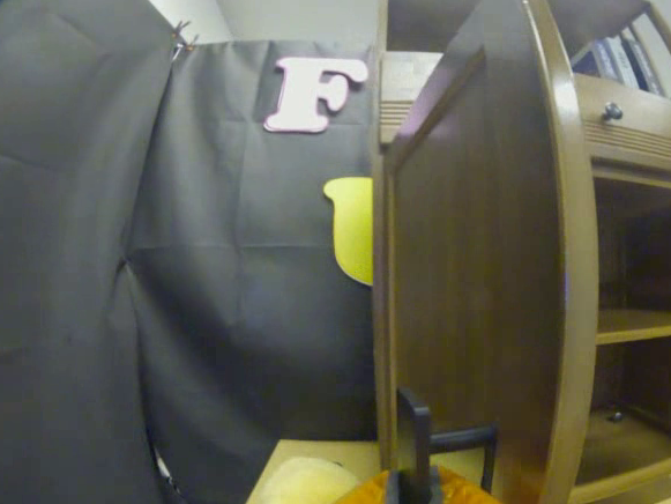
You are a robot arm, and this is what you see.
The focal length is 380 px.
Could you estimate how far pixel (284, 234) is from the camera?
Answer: 44.0 cm.
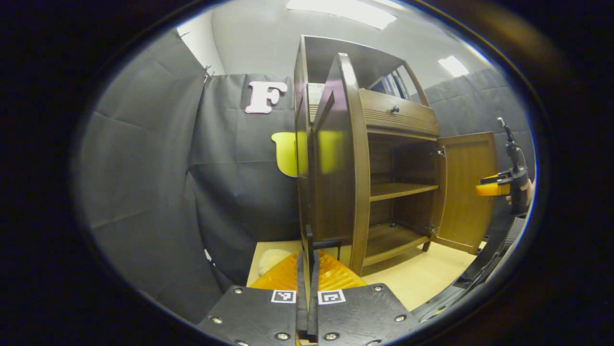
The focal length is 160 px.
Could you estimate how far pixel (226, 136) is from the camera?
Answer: 39.2 cm.
